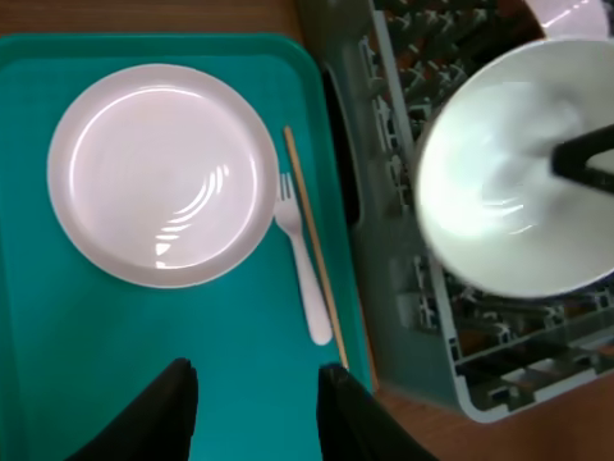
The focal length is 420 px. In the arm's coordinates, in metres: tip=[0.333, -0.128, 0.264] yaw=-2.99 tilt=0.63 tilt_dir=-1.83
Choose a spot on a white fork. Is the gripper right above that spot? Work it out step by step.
White fork: pixel (287, 211)
Spot straight below the gripper: (165, 306)
Offset right in the image ≈ 0.105 m
Offset up in the image ≈ 0.085 m
Image right, in the arm's axes = (cos(yaw), sin(yaw)) = (cos(-2.99), sin(-2.99)) = (-0.989, -0.151)
Image up, in the arm's axes = (-sin(yaw), cos(yaw)) = (0.151, -0.989)
Move = offset right × image right + offset up × image up = 0.105 × (-0.989, -0.151) + 0.085 × (0.151, -0.989) = (-0.091, -0.100) m
New position = tip + move = (0.333, -0.128) + (-0.091, -0.100) = (0.242, -0.228) m
Length of the move = √((-0.091)² + (-0.100)²) = 0.135 m
Lined up (within 0.02 m)? 0.135 ≥ 0.02, so no
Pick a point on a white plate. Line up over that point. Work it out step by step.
White plate: pixel (161, 167)
Spot straight below the gripper: (165, 306)
Offset right in the image ≈ -0.008 m
Offset up in the image ≈ 0.118 m
Image right, in the arm's axes = (cos(yaw), sin(yaw)) = (cos(-2.99), sin(-2.99)) = (-0.989, -0.151)
Image up, in the arm's axes = (-sin(yaw), cos(yaw)) = (0.151, -0.989)
Move = offset right × image right + offset up × image up = -0.008 × (-0.989, -0.151) + 0.118 × (0.151, -0.989) = (0.026, -0.115) m
New position = tip + move = (0.333, -0.128) + (0.026, -0.115) = (0.359, -0.243) m
Length of the move = √(0.026² + (-0.115)²) = 0.118 m
Already lined up (within 0.02 m)? 0.118 ≥ 0.02, so no
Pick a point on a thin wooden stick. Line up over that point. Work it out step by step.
Thin wooden stick: pixel (287, 129)
Spot straight below the gripper: (165, 306)
Offset right in the image ≈ 0.104 m
Offset up in the image ≈ 0.162 m
Image right, in the arm's axes = (cos(yaw), sin(yaw)) = (cos(-2.99), sin(-2.99)) = (-0.989, -0.151)
Image up, in the arm's axes = (-sin(yaw), cos(yaw)) = (0.151, -0.989)
Move = offset right × image right + offset up × image up = 0.104 × (-0.989, -0.151) + 0.162 × (0.151, -0.989) = (-0.078, -0.176) m
New position = tip + move = (0.333, -0.128) + (-0.078, -0.176) = (0.255, -0.304) m
Length of the move = √((-0.078)² + (-0.176)²) = 0.193 m
Already lined up (within 0.02 m)? 0.193 ≥ 0.02, so no
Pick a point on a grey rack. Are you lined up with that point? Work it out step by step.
Grey rack: pixel (482, 352)
Spot straight below the gripper: (165, 306)
Offset right in the image ≈ 0.311 m
Offset up in the image ≈ -0.048 m
Image right, in the arm's axes = (cos(yaw), sin(yaw)) = (cos(-2.99), sin(-2.99)) = (-0.989, -0.151)
Image up, in the arm's axes = (-sin(yaw), cos(yaw)) = (0.151, -0.989)
Move = offset right × image right + offset up × image up = 0.311 × (-0.989, -0.151) + (-0.048) × (0.151, -0.989) = (-0.315, 0.001) m
New position = tip + move = (0.333, -0.128) + (-0.315, 0.001) = (0.018, -0.127) m
Length of the move = √((-0.315)² + 0.001²) = 0.315 m
Lined up (within 0.02 m)? 0.315 ≥ 0.02, so no
